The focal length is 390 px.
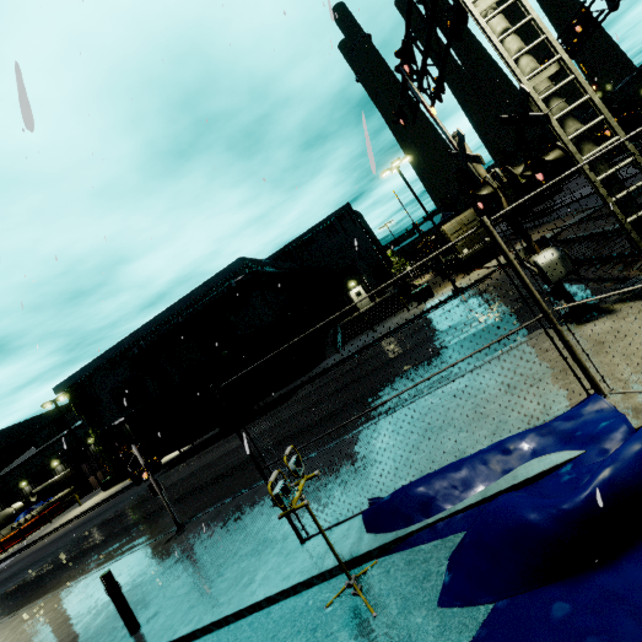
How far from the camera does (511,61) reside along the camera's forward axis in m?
7.57

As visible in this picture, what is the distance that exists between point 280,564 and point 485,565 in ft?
12.3

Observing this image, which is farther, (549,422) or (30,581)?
(30,581)

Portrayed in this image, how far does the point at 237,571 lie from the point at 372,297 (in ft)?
125

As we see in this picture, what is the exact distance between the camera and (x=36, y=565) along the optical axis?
2233cm

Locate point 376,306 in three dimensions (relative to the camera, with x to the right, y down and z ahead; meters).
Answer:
(5.10, -1.49, 37.77)

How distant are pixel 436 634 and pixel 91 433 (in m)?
39.1

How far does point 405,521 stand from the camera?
19.1ft

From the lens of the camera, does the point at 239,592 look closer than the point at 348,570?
No

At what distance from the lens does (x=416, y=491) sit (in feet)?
19.6

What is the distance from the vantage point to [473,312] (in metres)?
18.0

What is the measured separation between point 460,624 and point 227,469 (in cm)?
1429

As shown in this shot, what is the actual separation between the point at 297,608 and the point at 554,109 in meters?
9.81

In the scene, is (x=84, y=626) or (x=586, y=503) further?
(x=84, y=626)

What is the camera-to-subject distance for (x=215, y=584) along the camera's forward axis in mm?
7389

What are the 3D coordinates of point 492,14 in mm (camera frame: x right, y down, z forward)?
(3344, -6025, 7551)

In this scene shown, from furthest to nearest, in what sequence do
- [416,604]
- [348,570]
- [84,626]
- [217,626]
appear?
1. [84,626]
2. [217,626]
3. [348,570]
4. [416,604]

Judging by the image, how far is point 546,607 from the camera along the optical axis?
3.75 metres

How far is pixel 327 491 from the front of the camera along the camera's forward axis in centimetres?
839

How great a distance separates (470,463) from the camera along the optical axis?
5928mm

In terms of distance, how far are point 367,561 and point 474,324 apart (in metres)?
11.7

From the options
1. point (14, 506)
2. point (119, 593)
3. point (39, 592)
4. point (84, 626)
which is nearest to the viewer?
point (119, 593)

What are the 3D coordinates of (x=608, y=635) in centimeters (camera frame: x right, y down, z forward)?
(215, 236, 328)
